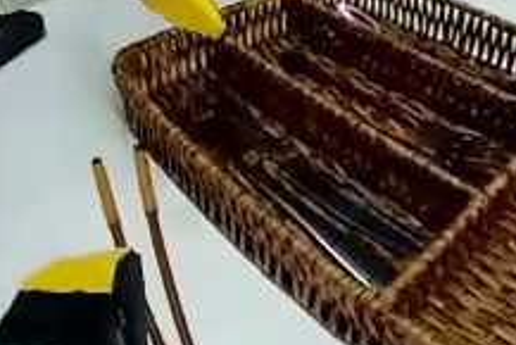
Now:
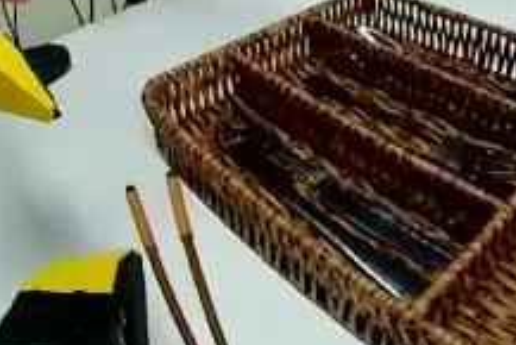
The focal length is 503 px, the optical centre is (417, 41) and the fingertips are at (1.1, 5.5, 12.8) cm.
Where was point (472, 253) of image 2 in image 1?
[444, 242]
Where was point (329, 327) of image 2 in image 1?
[293, 313]
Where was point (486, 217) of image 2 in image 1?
[460, 205]
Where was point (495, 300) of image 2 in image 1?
[467, 292]
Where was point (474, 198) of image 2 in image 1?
[448, 185]
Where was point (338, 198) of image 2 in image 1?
[308, 179]
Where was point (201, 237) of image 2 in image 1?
[166, 214]
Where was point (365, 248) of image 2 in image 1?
[333, 233]
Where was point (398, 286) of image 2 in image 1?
[366, 274]
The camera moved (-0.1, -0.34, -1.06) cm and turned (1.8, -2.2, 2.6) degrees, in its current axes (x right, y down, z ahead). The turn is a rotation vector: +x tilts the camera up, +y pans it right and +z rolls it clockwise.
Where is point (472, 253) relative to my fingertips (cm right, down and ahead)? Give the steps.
Same point in image 1: (444, 242)
Lens distortion: too large to triangulate
Estimated depth ≈ 21.6 cm
Right of the camera ≈ 2.5 cm
Down from the camera ≈ 9.8 cm
Offset = (right, down, depth) - fingertips = (2.5, 9.8, 21.6) - (1.1, 5.5, 12.8) = (1.4, 4.3, 8.8) cm
Would the fingertips close on that exact spot? no
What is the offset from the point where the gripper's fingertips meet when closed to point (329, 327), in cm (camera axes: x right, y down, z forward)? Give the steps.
Same point in image 1: (293, 313)
Lens distortion: too large to triangulate
Estimated depth ≈ 22.5 cm
Right of the camera ≈ -4.5 cm
Down from the camera ≈ 14.7 cm
Offset = (right, down, depth) - fingertips = (-4.5, 14.7, 22.5) - (1.1, 5.5, 12.8) = (-5.6, 9.2, 9.7) cm
Would the fingertips close on that exact spot? no
